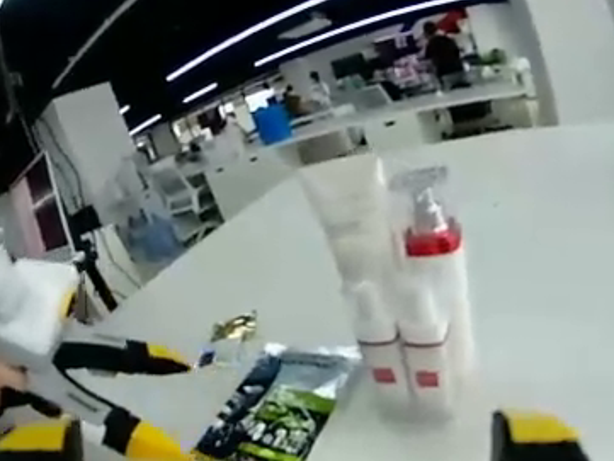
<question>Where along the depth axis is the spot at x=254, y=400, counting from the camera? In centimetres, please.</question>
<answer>30.8 centimetres.</answer>
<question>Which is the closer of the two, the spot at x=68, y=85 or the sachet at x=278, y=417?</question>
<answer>The sachet at x=278, y=417.</answer>
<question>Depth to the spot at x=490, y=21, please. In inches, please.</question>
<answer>174.6 inches.</answer>
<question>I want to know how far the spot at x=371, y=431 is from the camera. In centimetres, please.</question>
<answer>24.0 centimetres.</answer>
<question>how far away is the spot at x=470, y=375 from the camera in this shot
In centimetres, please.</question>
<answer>25.4 centimetres.</answer>
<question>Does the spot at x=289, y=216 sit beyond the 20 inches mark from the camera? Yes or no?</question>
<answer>Yes.</answer>
